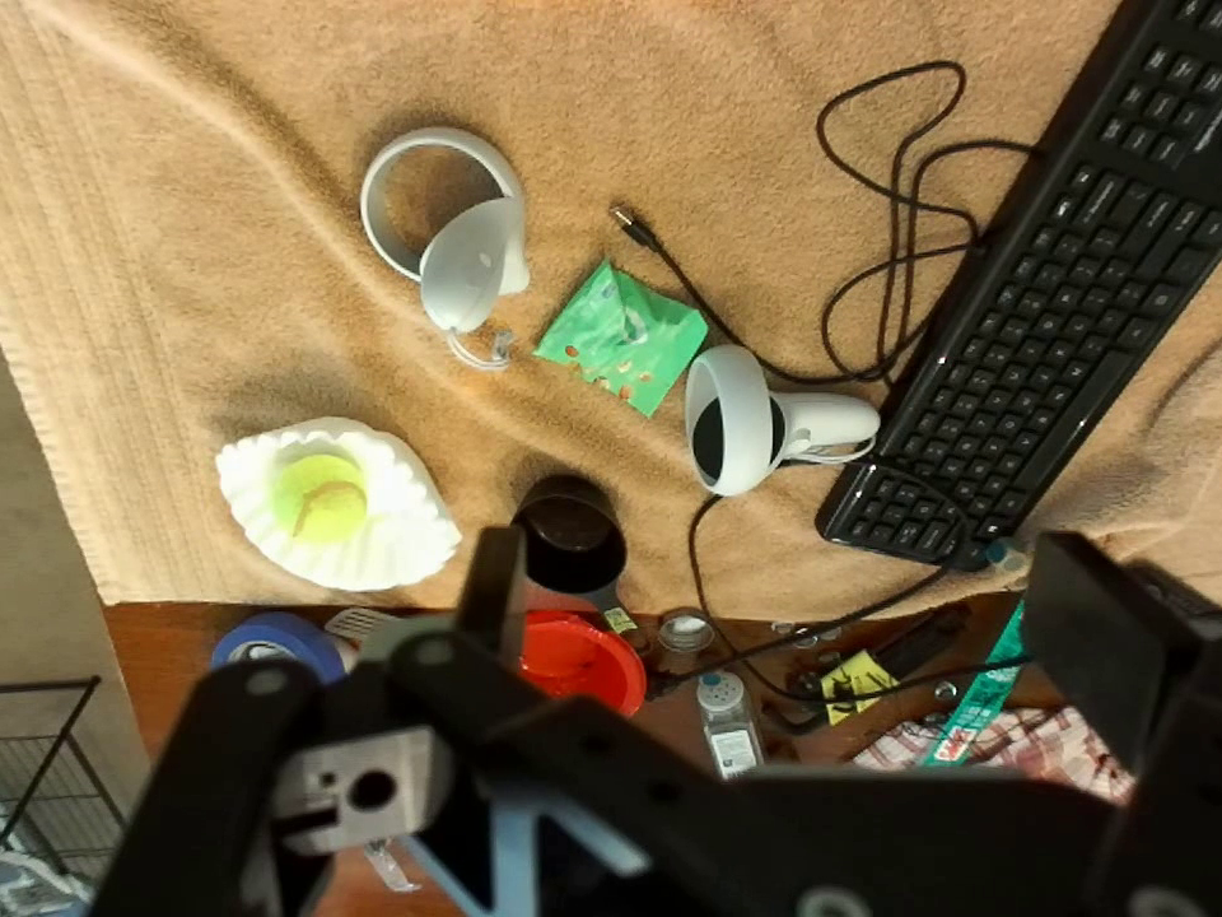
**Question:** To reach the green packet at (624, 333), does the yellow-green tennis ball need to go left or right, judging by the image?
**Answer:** right

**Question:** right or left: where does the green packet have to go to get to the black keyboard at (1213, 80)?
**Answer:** right

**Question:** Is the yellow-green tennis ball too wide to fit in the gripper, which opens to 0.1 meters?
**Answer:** no

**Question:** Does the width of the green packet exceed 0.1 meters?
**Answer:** no

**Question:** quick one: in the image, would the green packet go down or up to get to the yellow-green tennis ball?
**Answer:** down

